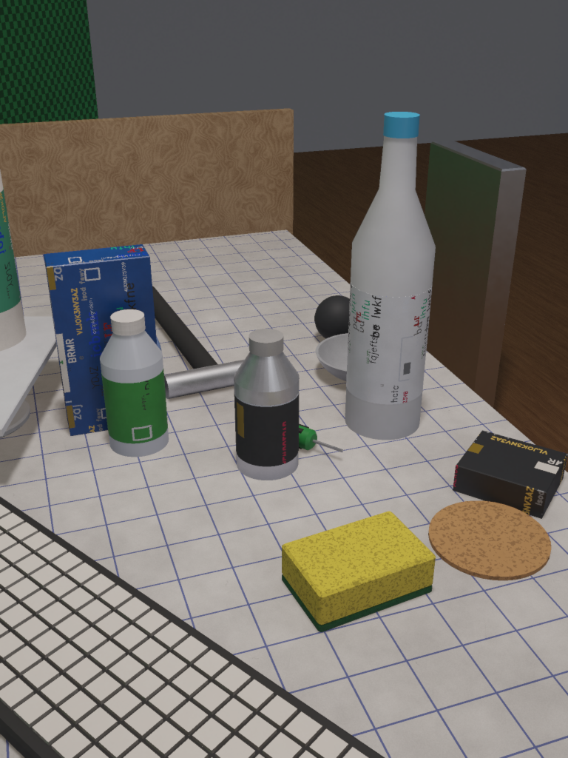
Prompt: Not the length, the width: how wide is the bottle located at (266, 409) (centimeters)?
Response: 5.7 centimetres, roughly.

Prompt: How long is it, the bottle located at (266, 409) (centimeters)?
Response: 13.7 centimetres.

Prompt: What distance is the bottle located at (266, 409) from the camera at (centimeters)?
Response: Depth: 69.5 centimetres.

